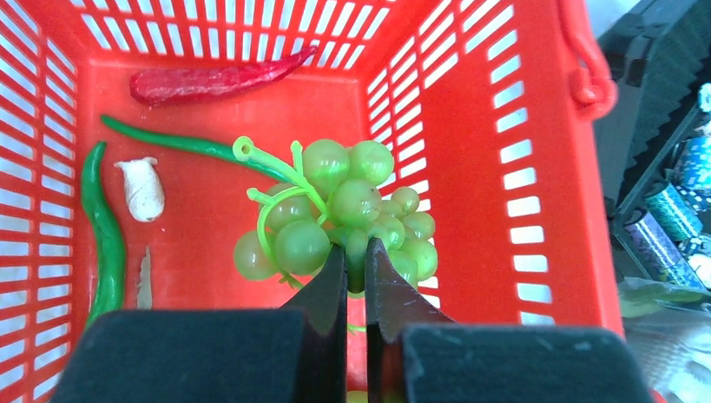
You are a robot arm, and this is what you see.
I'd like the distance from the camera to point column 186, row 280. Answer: 12.7 inches
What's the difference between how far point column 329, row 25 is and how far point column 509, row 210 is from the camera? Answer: 3.9 inches
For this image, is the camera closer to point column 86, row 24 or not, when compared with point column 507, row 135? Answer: nope
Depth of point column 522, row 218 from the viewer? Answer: 8.2 inches
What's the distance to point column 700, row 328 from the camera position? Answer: 11.9 inches
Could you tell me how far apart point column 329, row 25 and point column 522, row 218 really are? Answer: 8.8 inches
